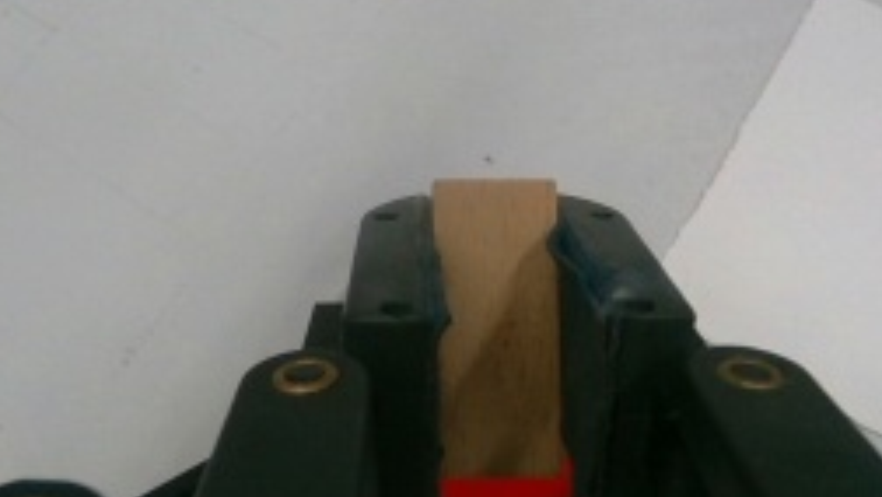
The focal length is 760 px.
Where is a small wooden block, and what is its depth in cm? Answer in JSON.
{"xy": [491, 215], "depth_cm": 9.9}
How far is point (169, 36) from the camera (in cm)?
21.9
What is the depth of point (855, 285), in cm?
19.1
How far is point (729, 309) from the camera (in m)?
0.192
